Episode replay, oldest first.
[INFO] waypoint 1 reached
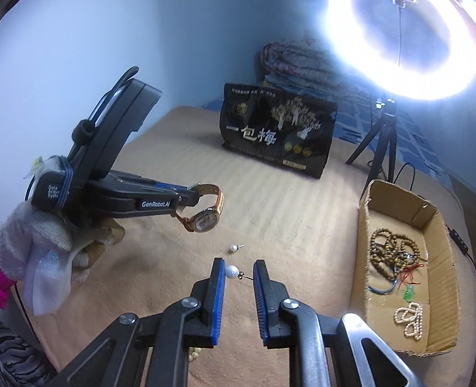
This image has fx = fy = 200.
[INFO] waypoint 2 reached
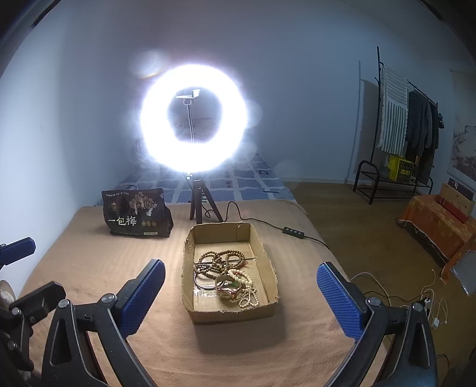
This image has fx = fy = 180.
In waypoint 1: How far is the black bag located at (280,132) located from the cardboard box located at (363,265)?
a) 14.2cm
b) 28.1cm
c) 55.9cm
b) 28.1cm
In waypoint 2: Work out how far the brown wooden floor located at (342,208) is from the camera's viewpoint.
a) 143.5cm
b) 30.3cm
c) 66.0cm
a) 143.5cm
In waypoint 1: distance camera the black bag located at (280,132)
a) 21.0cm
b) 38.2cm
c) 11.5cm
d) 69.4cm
b) 38.2cm
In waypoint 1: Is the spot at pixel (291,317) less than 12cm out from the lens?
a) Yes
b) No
a) Yes
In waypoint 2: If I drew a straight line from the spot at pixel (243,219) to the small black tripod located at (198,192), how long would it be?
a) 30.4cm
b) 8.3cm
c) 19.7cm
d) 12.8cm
c) 19.7cm
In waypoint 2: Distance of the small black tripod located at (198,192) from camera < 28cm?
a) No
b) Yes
a) No
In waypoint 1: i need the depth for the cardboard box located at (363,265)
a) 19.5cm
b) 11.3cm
a) 19.5cm
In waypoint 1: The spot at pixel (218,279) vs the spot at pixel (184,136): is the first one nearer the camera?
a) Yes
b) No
a) Yes
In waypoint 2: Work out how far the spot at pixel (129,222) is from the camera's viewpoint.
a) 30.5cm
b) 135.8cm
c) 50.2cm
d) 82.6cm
c) 50.2cm
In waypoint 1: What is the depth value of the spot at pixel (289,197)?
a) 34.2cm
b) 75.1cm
a) 34.2cm
